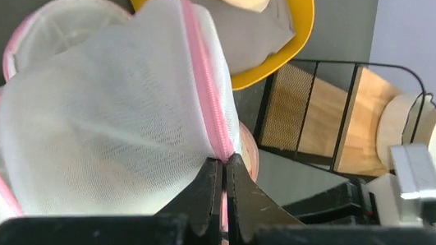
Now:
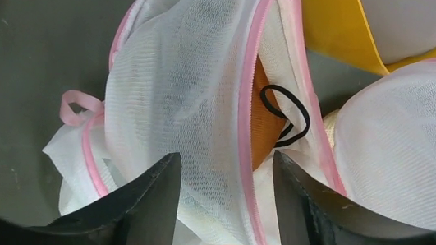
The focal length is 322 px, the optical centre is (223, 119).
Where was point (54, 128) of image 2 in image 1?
out of view
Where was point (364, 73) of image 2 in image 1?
hidden
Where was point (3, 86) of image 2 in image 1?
out of view
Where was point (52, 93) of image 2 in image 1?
out of view
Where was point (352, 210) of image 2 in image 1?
on the gripper
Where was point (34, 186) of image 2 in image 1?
out of view
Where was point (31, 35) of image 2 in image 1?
out of view
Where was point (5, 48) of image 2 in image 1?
out of view
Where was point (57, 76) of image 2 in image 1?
out of view
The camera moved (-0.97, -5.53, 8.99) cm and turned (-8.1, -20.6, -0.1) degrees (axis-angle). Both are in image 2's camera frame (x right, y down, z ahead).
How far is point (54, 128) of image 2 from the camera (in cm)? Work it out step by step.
Match in image 1: out of view, so can't triangulate
Depth ~ 26.3 cm
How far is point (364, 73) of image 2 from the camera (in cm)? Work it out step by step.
Match in image 1: hidden, so can't triangulate
Depth ~ 36.1 cm
